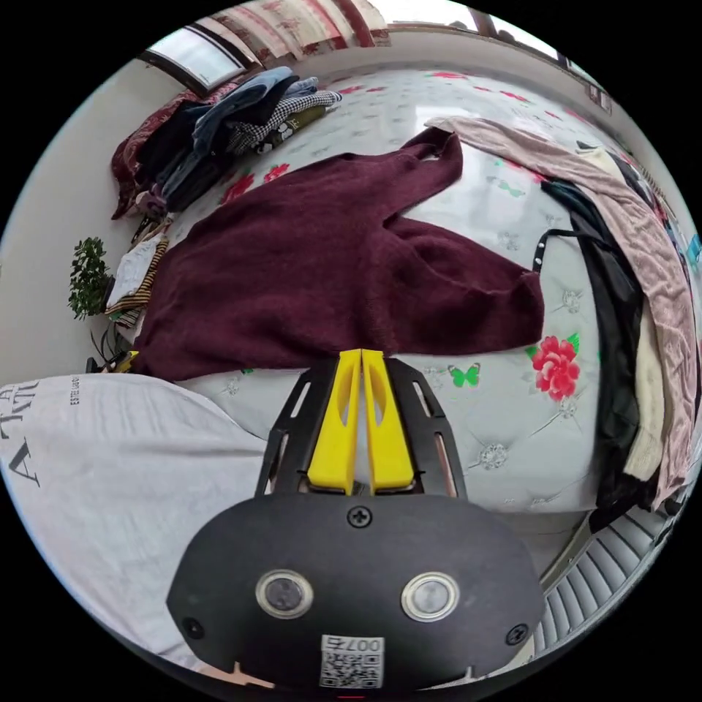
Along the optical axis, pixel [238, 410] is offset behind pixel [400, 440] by 20 centimeters.
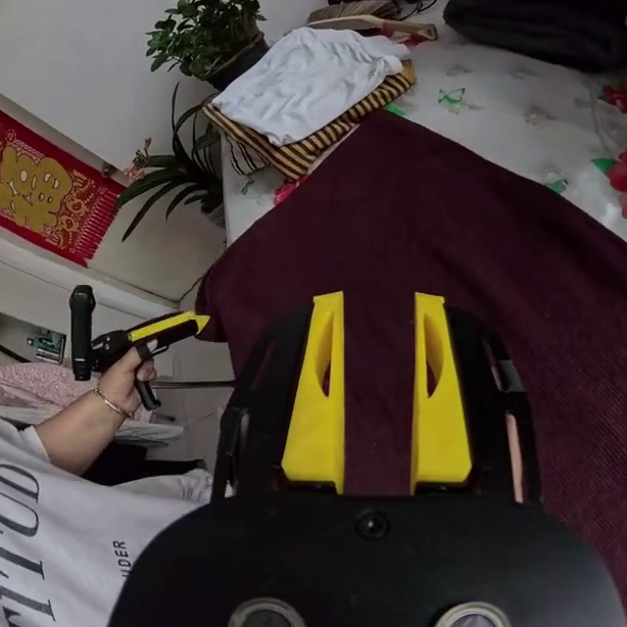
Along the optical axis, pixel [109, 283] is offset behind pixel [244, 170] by 112 centimeters.
